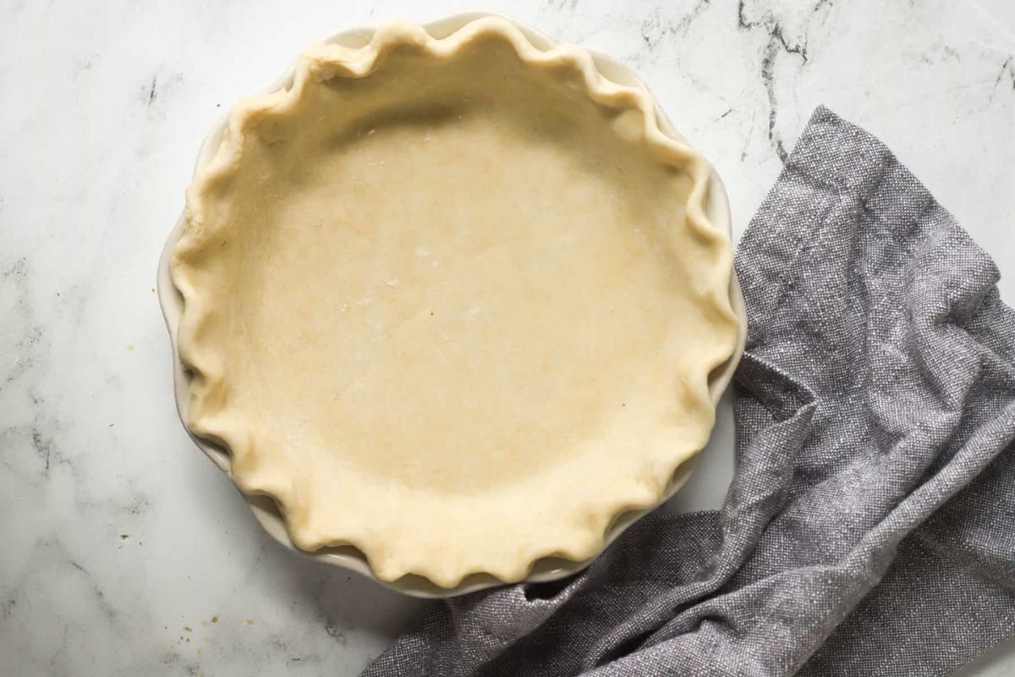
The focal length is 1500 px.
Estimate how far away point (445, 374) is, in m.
0.704
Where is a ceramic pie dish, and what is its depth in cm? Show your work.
Pixel: (452, 303)
Opposite edges: (188, 205), (715, 400)
Size in pixels = sqrt((715 - 188)^2 + (400 - 205)^2) = 562 px
Real size: about 26.2 cm
Depth = focal length * real size / size in pixels = 1500 * 26.2 / 562 = 69.9 cm
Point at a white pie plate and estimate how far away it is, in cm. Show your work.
Pixel: (348, 553)
Opposite edges: (255, 515), (669, 122)
Size in pixels = sqrt((669 - 255)^2 + (515 - 122)^2) = 571 px
Real size: about 25.7 cm
Depth = focal length * real size / size in pixels = 1500 * 25.7 / 571 = 67.5 cm
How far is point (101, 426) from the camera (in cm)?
73.9
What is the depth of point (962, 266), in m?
0.699
